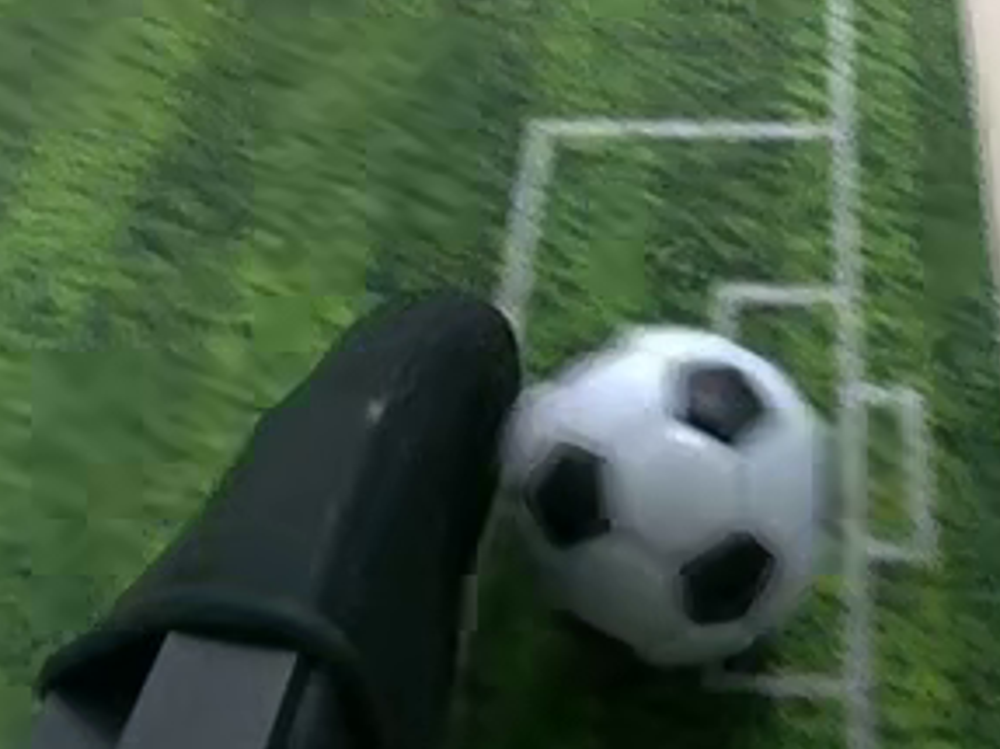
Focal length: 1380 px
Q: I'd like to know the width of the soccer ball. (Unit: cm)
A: 2.1
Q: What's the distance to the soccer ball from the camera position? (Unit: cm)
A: 8.5
